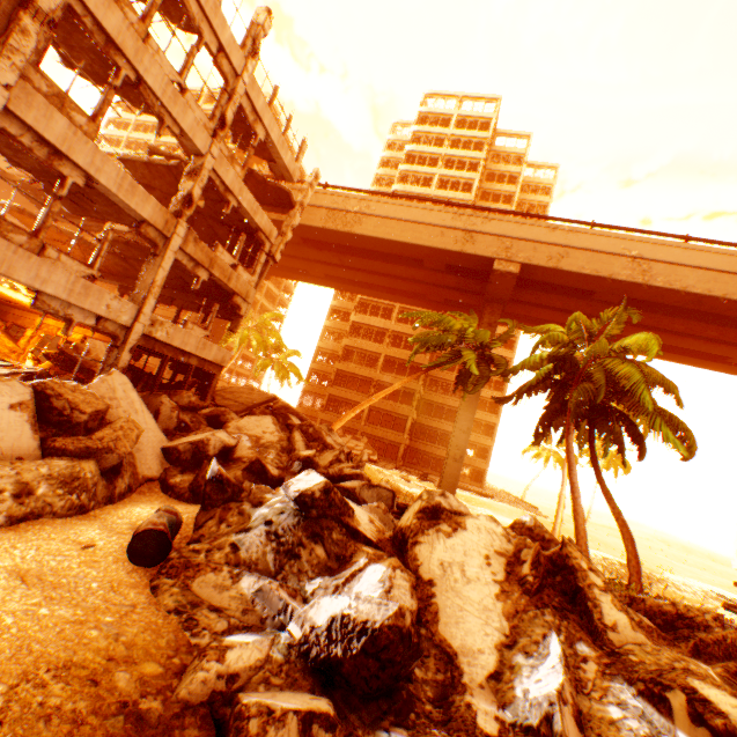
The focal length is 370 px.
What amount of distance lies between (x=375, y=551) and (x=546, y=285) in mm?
26326

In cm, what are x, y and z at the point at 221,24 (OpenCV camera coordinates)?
(-449, -1054, 1133)

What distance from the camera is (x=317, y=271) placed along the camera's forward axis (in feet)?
116

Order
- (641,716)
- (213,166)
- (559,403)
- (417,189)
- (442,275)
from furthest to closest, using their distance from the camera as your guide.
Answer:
(417,189)
(442,275)
(559,403)
(213,166)
(641,716)

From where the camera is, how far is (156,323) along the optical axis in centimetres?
1185

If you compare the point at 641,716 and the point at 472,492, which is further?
the point at 472,492

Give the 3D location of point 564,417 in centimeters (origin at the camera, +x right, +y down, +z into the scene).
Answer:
(1048, 259, 1979)

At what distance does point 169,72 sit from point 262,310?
53.9 metres

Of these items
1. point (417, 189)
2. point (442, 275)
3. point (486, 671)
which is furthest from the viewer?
point (417, 189)

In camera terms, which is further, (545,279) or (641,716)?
(545,279)

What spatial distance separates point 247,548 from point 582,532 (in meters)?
13.5

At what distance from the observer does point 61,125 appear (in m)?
8.08

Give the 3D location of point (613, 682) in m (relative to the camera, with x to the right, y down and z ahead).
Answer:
(2.55, 3.26, 3.85)

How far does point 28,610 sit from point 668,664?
642cm

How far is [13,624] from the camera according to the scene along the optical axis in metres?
3.16

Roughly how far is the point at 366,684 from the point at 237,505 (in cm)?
366

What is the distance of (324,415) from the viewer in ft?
137

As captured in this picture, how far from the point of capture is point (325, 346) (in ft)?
161

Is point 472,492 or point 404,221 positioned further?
point 472,492

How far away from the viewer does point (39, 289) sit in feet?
27.8

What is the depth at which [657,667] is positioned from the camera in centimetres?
393

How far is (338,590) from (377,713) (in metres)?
1.33

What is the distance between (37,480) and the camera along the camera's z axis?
5.60 meters
